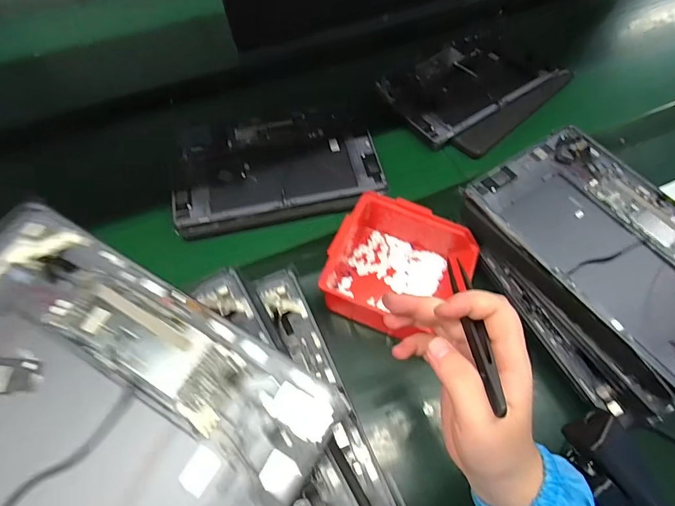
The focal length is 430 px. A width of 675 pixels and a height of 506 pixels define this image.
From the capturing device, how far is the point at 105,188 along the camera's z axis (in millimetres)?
712

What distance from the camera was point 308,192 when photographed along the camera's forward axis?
20.34 inches

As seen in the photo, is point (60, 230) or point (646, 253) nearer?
point (60, 230)

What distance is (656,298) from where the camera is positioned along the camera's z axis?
1.180 ft

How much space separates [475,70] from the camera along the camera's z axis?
0.610 metres

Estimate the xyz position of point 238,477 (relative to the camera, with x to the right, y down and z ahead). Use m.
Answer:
(-0.054, 0.124, 0.240)

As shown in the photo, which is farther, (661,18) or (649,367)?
(661,18)

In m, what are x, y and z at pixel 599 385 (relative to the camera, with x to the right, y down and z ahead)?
(0.241, 0.122, 0.375)

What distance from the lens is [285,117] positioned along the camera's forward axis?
0.580 m

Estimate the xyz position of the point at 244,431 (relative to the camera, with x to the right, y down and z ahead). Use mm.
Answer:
(-52, 102, 250)

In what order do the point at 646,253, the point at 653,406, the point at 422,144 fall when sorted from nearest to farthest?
the point at 653,406
the point at 646,253
the point at 422,144

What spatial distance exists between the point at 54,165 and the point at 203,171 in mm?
274

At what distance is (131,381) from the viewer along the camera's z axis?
264 millimetres

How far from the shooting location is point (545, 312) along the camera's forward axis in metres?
0.405

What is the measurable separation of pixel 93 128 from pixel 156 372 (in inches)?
22.10

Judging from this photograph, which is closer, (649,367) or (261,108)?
(649,367)

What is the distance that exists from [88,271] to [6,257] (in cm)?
5.8

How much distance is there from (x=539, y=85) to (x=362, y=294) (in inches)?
15.86

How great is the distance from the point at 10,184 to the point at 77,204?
8.3 centimetres

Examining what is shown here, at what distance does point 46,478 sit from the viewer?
0.816 feet

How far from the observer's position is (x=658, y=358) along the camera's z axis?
0.333 meters

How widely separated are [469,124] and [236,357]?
44.7 centimetres

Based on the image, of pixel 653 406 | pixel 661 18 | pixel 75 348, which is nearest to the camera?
pixel 75 348
